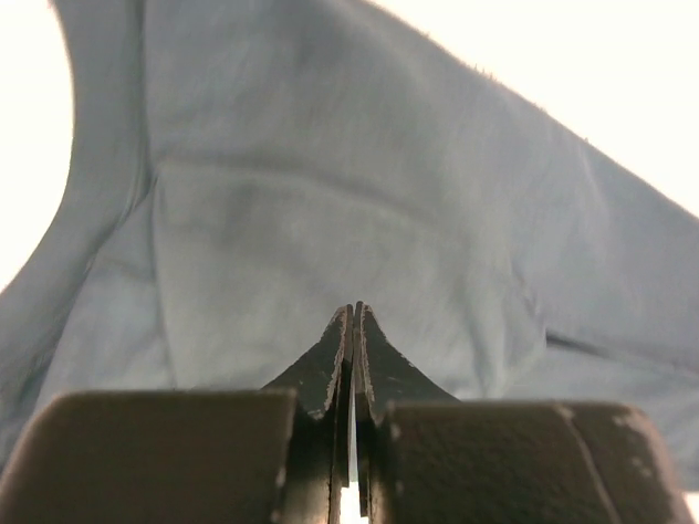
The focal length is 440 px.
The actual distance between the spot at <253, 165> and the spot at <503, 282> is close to 168 millimeters.
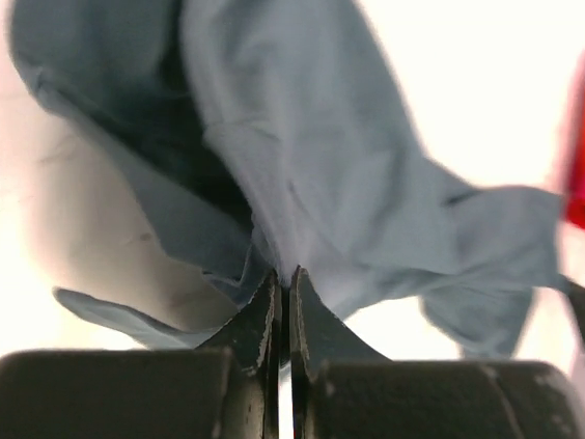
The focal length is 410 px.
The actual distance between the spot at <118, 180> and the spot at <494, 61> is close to 400 millimeters.
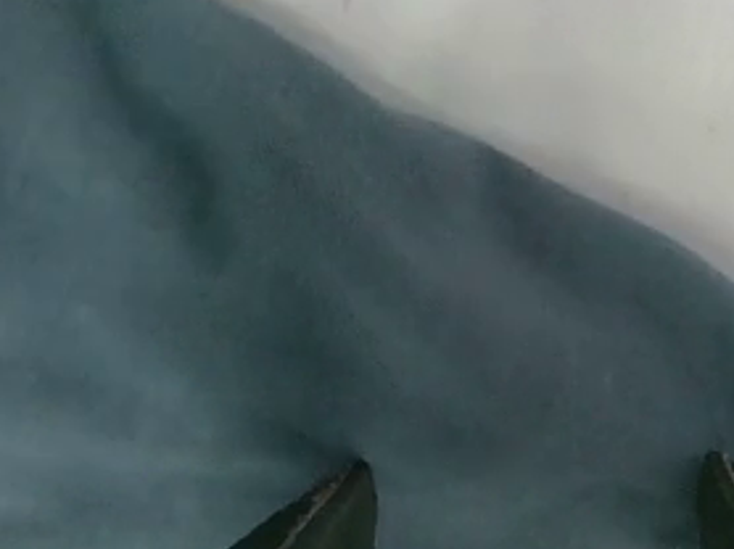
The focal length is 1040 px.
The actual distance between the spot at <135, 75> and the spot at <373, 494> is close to 63 millimeters.
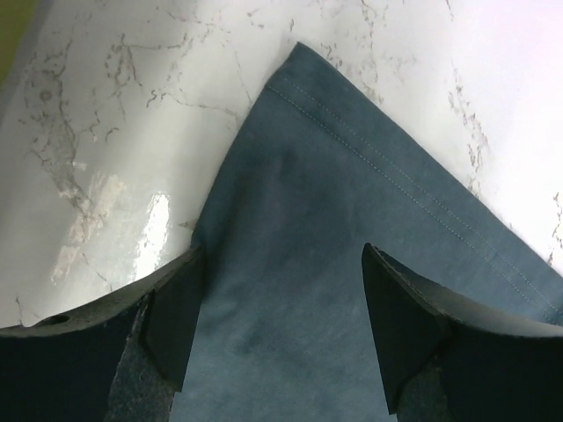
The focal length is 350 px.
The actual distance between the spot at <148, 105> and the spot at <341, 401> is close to 167 millimeters.
